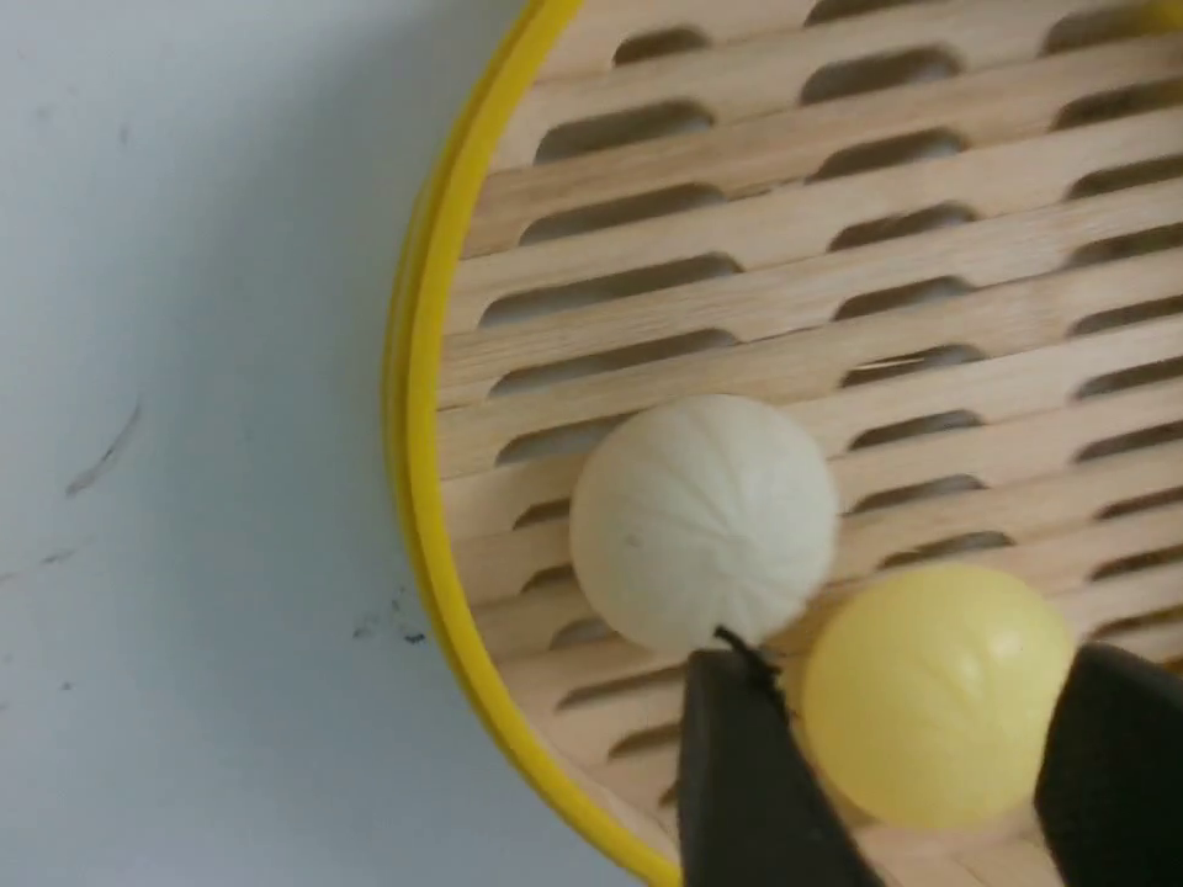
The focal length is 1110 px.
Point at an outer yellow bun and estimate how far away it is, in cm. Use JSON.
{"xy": [944, 651], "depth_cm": 23.2}
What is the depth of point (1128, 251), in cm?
26.0
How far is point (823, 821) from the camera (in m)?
0.086
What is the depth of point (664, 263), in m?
0.246
